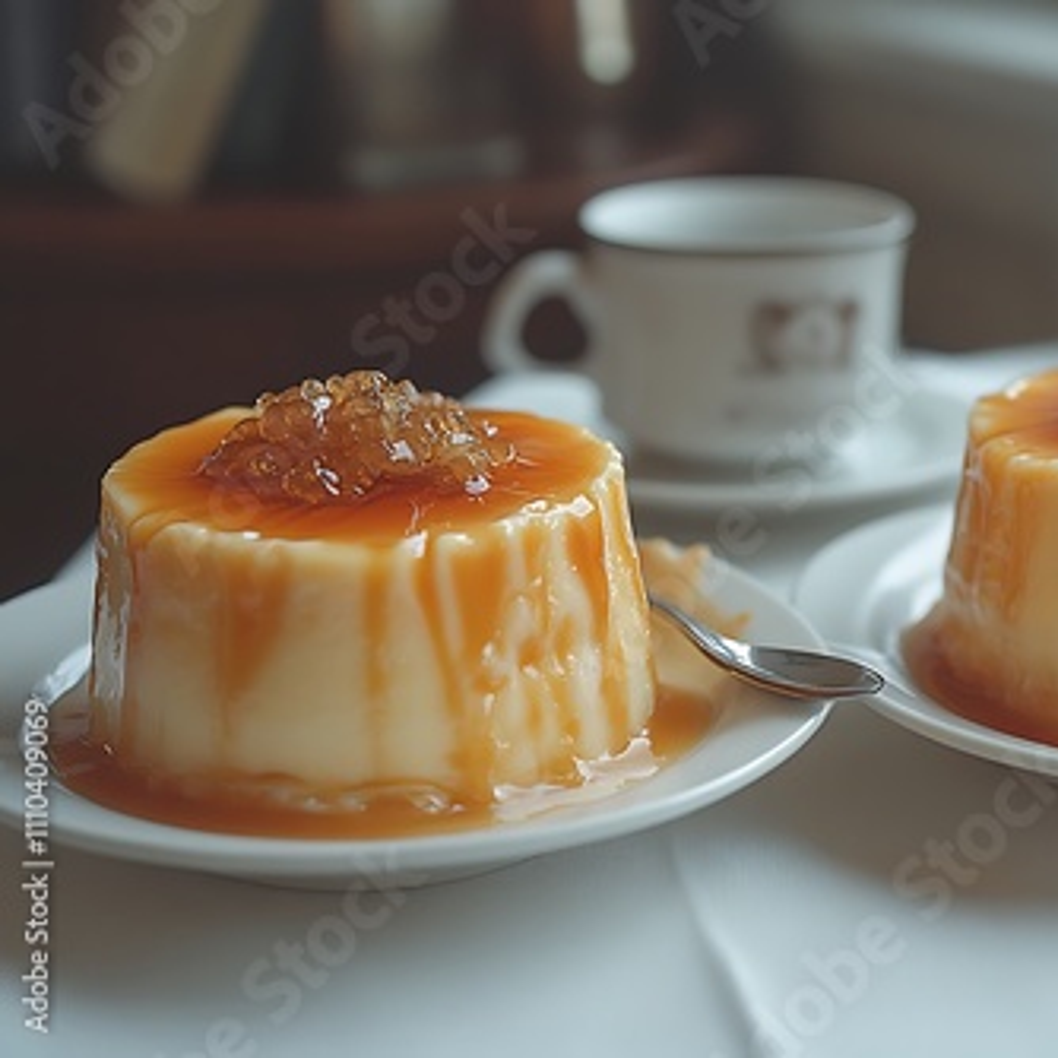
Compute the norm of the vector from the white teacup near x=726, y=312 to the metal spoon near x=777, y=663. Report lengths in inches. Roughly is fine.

Looks like 8 inches.

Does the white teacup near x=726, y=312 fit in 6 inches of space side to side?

yes

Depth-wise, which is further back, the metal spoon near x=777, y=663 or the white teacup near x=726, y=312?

I think the white teacup.

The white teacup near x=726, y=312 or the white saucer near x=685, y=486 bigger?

Larger one: the white saucer.

